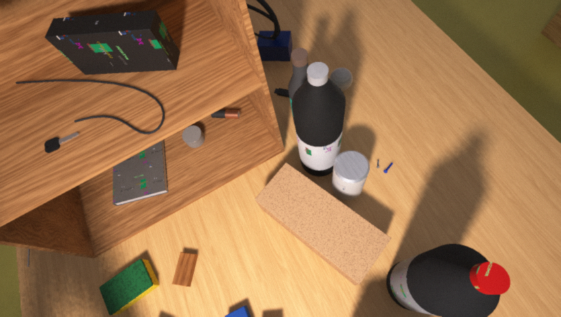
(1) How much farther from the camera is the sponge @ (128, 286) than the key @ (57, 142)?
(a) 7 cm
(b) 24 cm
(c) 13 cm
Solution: c
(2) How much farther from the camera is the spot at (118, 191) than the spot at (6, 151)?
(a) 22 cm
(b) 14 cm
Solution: a
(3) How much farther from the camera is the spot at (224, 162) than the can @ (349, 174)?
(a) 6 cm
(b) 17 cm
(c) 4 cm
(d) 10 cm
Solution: b
